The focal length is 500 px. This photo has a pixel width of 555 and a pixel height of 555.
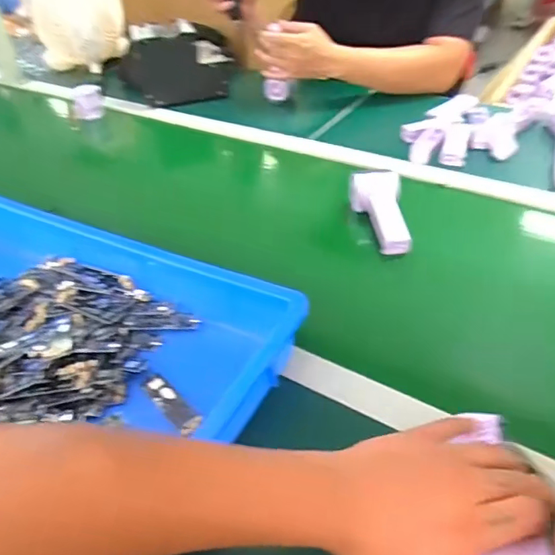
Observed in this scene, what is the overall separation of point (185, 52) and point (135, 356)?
0.772 m

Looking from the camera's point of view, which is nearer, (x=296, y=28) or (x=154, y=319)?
(x=154, y=319)

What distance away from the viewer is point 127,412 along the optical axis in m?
0.479

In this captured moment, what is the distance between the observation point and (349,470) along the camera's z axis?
341 millimetres

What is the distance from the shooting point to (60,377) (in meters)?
0.491

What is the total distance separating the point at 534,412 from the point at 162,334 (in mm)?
847

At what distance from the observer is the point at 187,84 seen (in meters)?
1.108

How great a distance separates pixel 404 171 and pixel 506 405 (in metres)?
0.600

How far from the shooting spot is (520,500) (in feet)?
1.059

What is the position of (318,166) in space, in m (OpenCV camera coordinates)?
(0.100, -0.269, 1.216)

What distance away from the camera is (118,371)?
51.4cm

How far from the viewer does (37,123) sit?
153.4cm

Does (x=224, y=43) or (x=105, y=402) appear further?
(x=224, y=43)

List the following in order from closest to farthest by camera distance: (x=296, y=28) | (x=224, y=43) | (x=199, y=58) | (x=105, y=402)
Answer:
(x=105, y=402), (x=296, y=28), (x=199, y=58), (x=224, y=43)

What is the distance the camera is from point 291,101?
3.594 ft

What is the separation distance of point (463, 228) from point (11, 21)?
1407mm

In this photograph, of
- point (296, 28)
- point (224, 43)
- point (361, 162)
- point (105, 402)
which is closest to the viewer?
point (105, 402)

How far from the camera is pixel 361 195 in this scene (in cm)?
70.9

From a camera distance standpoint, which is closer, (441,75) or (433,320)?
(441,75)

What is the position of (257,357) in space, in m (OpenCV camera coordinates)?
(-0.018, 0.072, 0.451)

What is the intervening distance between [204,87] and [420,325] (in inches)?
29.35

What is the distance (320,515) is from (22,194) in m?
1.615

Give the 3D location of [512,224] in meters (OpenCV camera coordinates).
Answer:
(0.487, -0.109, 1.044)
